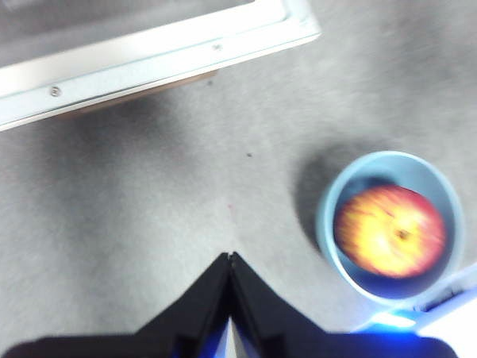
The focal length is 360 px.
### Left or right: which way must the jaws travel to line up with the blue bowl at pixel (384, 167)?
right

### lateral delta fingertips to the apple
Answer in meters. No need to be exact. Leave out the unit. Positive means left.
-0.12

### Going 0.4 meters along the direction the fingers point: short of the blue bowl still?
no

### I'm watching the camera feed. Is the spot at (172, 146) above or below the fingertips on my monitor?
above

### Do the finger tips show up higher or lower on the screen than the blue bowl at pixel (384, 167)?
lower

